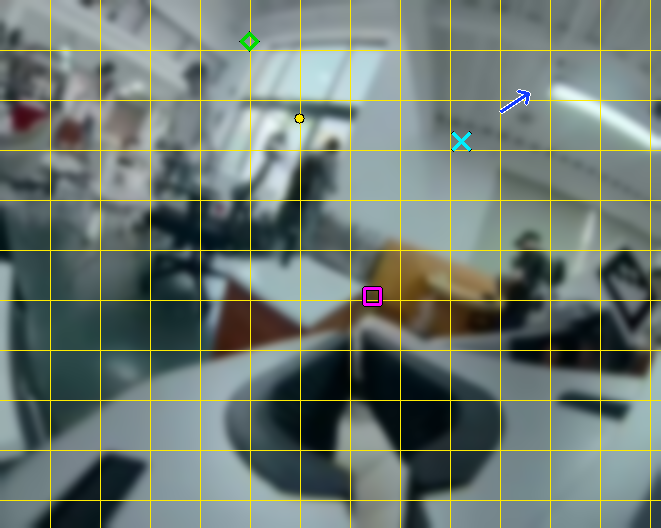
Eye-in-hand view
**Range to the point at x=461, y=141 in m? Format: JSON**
{"answer_m": 2.98}

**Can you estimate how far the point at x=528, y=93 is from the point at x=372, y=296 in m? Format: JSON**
{"answer_m": 3.51}

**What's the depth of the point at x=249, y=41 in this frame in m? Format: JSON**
{"answer_m": 4.53}

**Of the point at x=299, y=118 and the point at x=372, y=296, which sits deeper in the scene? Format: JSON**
{"answer": "point at x=299, y=118"}

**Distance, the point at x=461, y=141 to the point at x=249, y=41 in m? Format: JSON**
{"answer_m": 6.89}

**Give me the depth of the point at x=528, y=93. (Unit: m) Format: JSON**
{"answer_m": 1.45}

